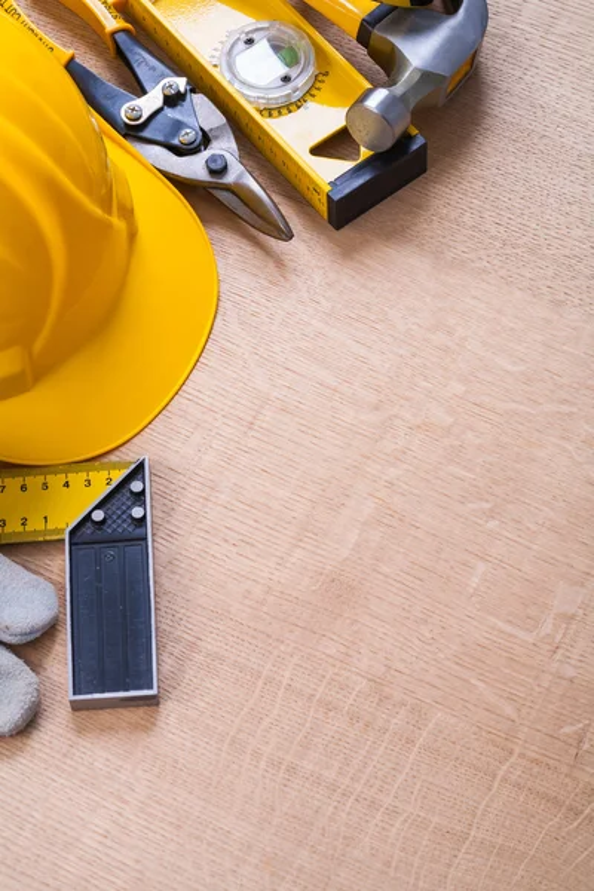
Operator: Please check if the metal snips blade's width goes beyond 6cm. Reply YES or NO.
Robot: NO
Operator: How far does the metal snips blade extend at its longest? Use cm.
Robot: Roughly 9.2cm
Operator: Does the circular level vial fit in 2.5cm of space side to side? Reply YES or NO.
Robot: NO
